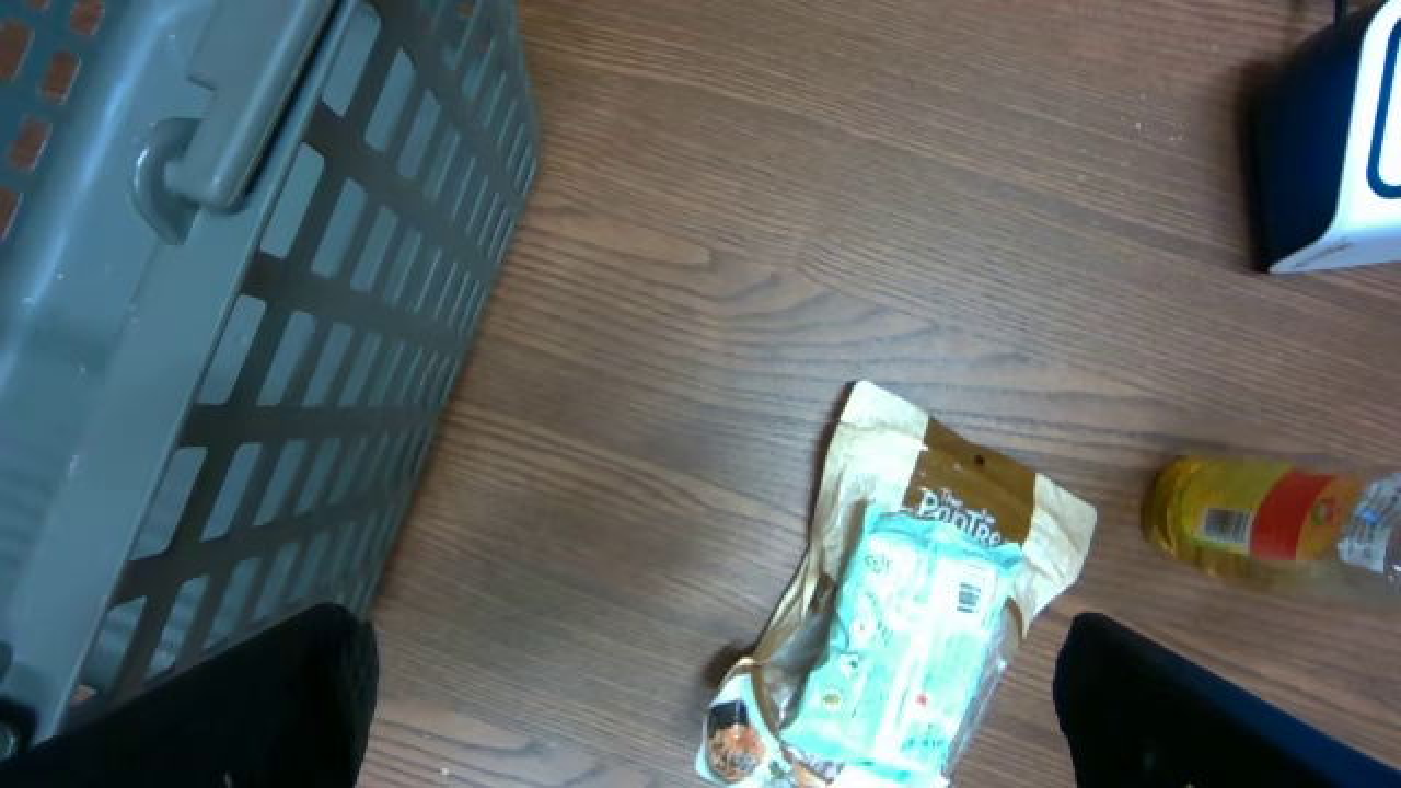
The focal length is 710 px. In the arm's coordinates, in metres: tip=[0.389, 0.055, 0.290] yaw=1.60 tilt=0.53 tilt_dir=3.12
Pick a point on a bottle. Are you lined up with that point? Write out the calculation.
Bottle: pixel (1286, 528)
Where the gripper would land: (684, 496)
Offset right in the image ≈ 0.263 m
Offset up in the image ≈ -0.007 m
Image right, in the arm's axes = (cos(yaw), sin(yaw)) = (cos(1.60), sin(1.60)) = (-0.029, 1.000)
Image up, in the arm's axes = (-sin(yaw), cos(yaw)) = (-1.000, -0.029)
Move = offset right × image right + offset up × image up = 0.263 × (-0.029, 1.000) + (-0.007) × (-1.000, -0.029) = (-0.001, 0.263) m
Target = tip + move = (0.389, 0.055) + (-0.001, 0.263) = (0.388, 0.318) m
Distance to move = √((-0.001)² + 0.263²) = 0.263 m
Lined up (within 0.02 m)? 0.263 ≥ 0.02, so no
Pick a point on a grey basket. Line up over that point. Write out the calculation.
Grey basket: pixel (259, 215)
Where the gripper would land: (684, 496)
Offset right in the image ≈ -0.086 m
Offset up in the image ≈ 0.073 m
Image right, in the arm's axes = (cos(yaw), sin(yaw)) = (cos(1.60), sin(1.60)) = (-0.029, 1.000)
Image up, in the arm's axes = (-sin(yaw), cos(yaw)) = (-1.000, -0.029)
Move = offset right × image right + offset up × image up = -0.086 × (-0.029, 1.000) + 0.073 × (-1.000, -0.029) = (-0.071, -0.088) m
Target = tip + move = (0.389, 0.055) + (-0.071, -0.088) = (0.318, -0.033) m
Distance to move = √((-0.071)² + (-0.088)²) = 0.113 m
Lined up already (within 0.02 m)? 0.113 ≥ 0.02, so no
